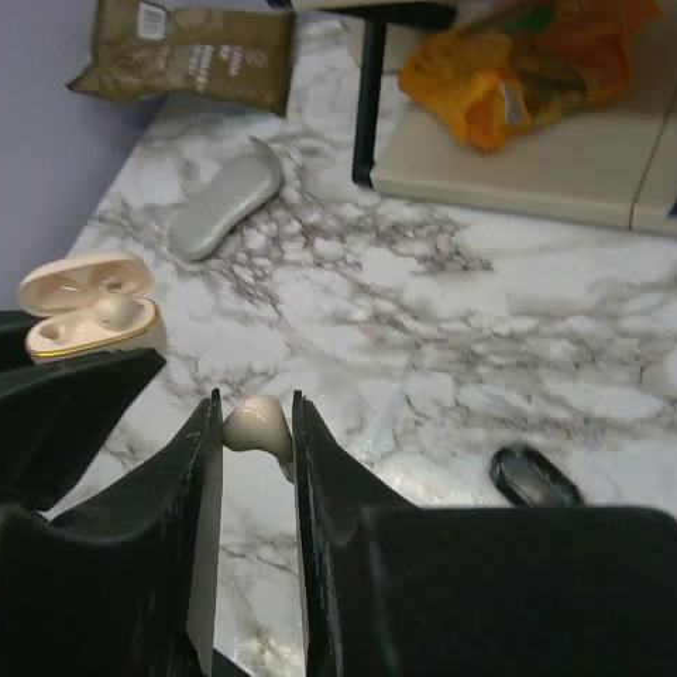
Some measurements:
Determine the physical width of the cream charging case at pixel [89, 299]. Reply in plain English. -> roughly 53 millimetres
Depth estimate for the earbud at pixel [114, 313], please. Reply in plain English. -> It's about 217 millimetres away.
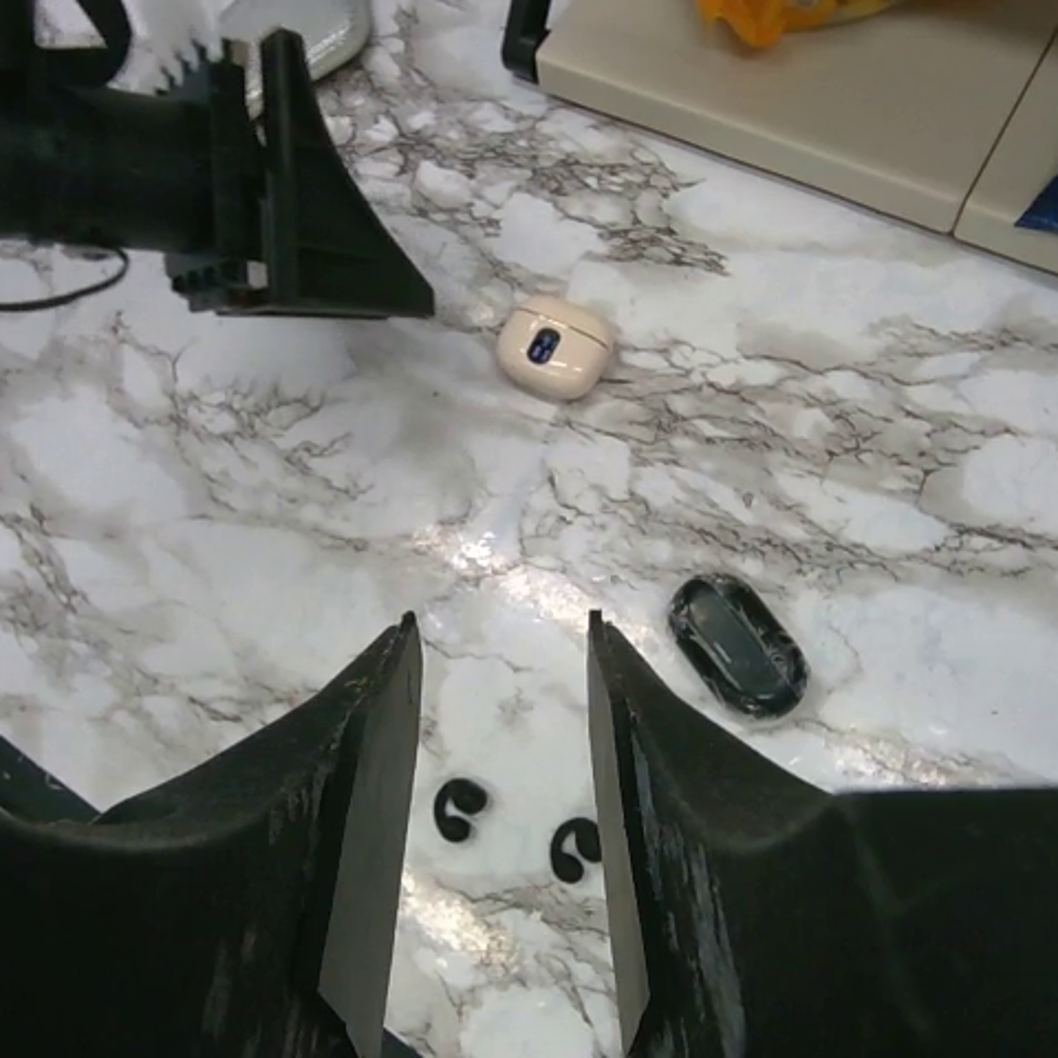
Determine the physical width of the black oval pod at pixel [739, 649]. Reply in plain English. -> roughly 38 millimetres
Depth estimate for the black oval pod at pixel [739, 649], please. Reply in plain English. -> It's about 352 millimetres away.
